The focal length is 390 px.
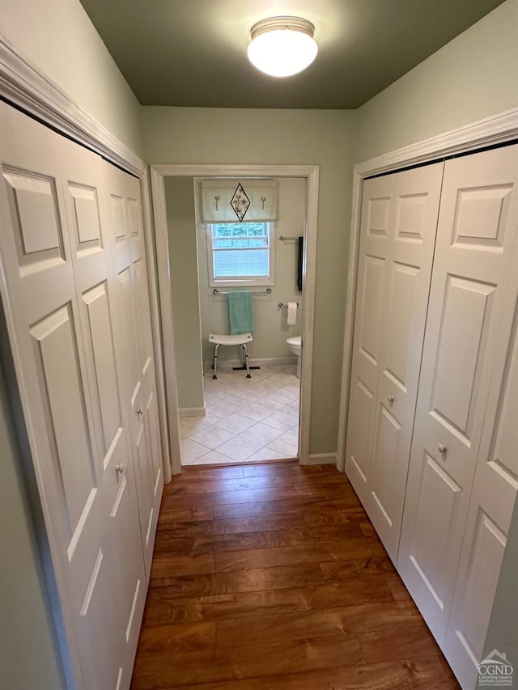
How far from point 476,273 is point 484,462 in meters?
0.64

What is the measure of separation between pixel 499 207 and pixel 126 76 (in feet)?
5.29

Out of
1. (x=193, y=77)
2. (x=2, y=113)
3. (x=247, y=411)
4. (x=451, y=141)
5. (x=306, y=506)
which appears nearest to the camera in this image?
(x=2, y=113)

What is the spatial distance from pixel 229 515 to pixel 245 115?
7.77 ft

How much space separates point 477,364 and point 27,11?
155 centimetres

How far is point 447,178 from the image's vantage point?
4.89ft

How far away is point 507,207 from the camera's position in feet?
3.94

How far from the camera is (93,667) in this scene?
1.08 meters

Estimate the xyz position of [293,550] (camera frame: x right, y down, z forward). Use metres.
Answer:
(0.19, 1.13, 2.16)

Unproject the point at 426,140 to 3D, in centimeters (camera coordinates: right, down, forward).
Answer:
(68, -83, 160)

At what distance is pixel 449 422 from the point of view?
153 cm

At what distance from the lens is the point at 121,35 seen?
1.37 m

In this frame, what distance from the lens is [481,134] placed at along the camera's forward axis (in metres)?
1.28

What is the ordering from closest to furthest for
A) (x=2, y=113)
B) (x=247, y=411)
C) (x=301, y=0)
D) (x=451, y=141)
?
(x=2, y=113) < (x=301, y=0) < (x=451, y=141) < (x=247, y=411)

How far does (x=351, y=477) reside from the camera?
2695 mm

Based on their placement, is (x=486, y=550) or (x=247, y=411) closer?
(x=486, y=550)

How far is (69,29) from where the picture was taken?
3.57 ft

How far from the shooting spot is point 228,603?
187 centimetres

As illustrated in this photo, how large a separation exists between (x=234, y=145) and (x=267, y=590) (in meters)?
2.39

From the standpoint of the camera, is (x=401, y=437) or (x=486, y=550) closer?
(x=486, y=550)

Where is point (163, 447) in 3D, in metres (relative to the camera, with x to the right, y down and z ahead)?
(-0.64, 0.69, 2.62)

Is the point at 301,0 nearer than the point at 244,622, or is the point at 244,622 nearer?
the point at 301,0

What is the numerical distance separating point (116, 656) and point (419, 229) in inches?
78.5
